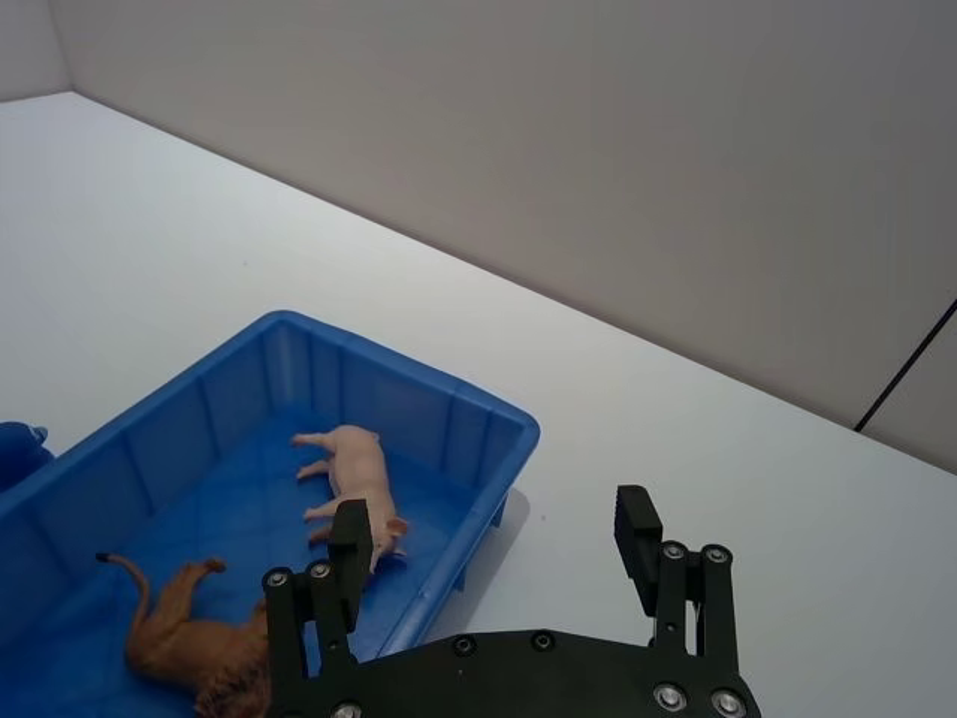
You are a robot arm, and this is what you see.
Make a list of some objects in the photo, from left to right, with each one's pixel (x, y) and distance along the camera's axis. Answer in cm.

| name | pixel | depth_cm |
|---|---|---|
| blue object | [205, 465] | 33.4 |
| brown toy lion | [226, 669] | 23.9 |
| pink toy pig | [355, 465] | 32.4 |

